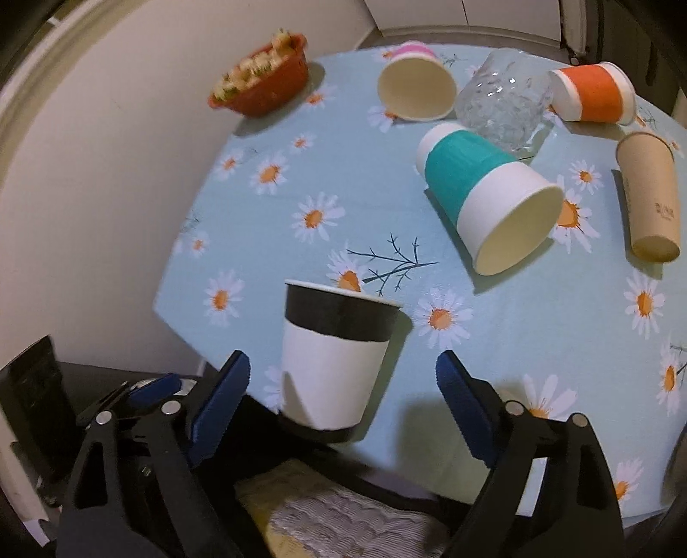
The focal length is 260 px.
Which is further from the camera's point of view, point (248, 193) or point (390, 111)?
point (248, 193)

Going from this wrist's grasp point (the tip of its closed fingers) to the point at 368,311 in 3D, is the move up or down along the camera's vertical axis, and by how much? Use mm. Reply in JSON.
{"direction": "up", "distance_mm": 23}

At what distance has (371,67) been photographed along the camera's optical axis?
0.279 metres

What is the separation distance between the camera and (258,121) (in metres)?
0.347

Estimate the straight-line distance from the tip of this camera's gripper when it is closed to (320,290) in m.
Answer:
0.036

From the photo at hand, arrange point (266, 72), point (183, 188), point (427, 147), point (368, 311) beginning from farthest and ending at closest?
point (183, 188)
point (266, 72)
point (427, 147)
point (368, 311)

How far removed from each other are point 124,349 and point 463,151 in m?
0.788

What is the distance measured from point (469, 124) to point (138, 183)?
2.163 feet

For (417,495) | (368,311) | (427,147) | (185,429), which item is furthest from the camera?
(417,495)

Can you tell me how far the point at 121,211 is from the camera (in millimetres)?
436

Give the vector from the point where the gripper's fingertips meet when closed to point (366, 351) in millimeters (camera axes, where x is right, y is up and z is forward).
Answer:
(13, 1, 9)

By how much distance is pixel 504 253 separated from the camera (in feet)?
0.446

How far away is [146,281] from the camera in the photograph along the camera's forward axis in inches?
21.34

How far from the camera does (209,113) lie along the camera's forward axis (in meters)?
0.542

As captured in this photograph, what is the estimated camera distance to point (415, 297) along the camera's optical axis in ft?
0.604

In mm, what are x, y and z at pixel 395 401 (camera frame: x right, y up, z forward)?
(38, -82, 170)

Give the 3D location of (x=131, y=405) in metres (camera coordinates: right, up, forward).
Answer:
(-0.183, -0.105, 0.156)

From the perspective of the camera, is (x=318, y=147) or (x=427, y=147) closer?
(x=427, y=147)

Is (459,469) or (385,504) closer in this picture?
(459,469)

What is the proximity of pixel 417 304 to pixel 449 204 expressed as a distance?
0.074 metres

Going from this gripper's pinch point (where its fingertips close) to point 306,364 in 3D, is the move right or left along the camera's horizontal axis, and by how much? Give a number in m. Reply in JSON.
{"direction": "left", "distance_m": 0.019}

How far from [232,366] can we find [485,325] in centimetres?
15.4

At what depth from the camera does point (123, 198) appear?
43.1cm

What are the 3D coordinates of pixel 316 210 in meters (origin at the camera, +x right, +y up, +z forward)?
(-0.024, 0.072, 0.243)

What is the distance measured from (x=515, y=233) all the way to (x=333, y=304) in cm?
10.7

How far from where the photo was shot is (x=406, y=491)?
47.2 centimetres

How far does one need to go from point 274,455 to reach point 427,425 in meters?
0.358
